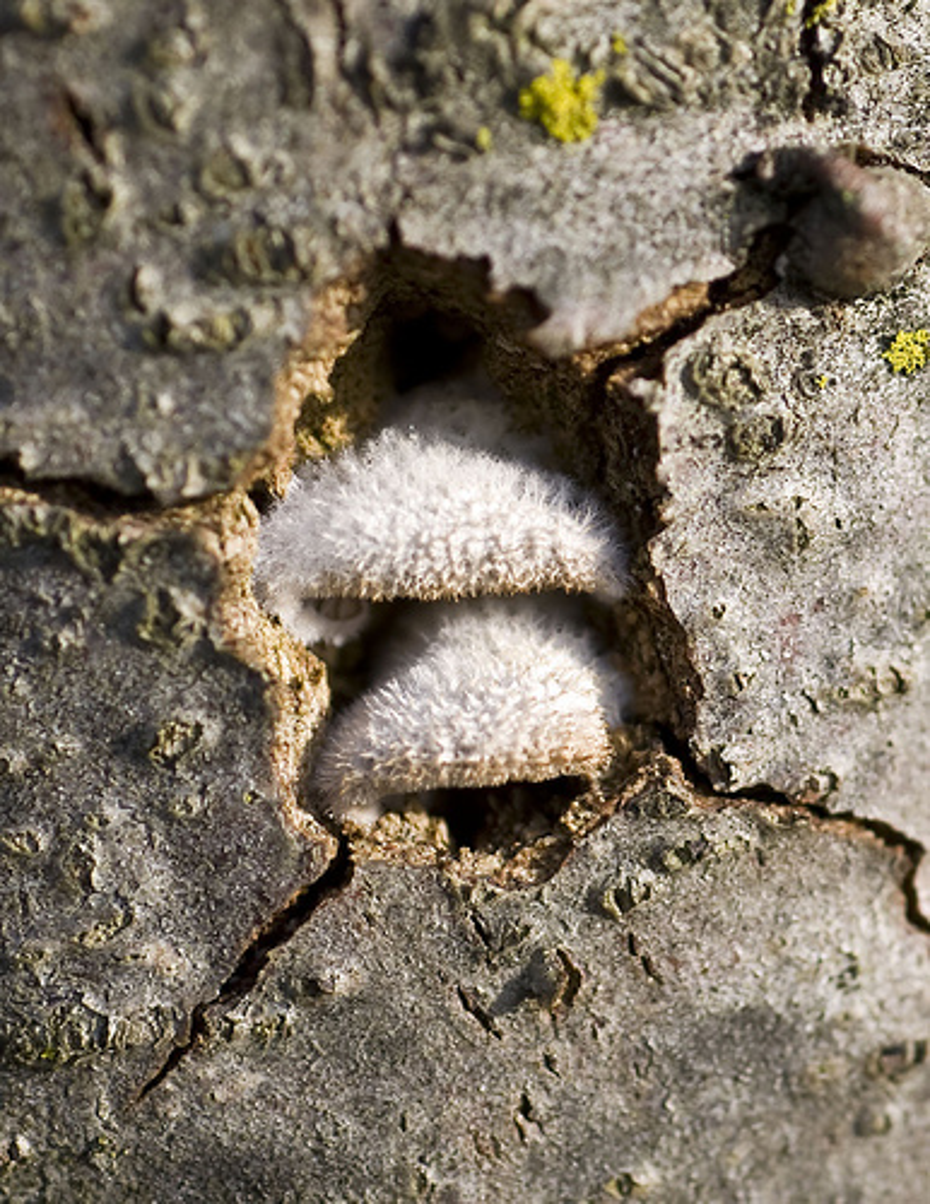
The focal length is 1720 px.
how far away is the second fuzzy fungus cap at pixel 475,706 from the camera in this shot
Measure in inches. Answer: 2.8 in
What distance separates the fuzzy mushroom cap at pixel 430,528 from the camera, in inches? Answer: 2.7 in
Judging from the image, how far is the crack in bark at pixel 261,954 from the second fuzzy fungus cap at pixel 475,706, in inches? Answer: 0.6 in
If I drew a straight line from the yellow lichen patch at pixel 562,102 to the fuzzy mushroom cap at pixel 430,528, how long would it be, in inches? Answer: 0.7 in
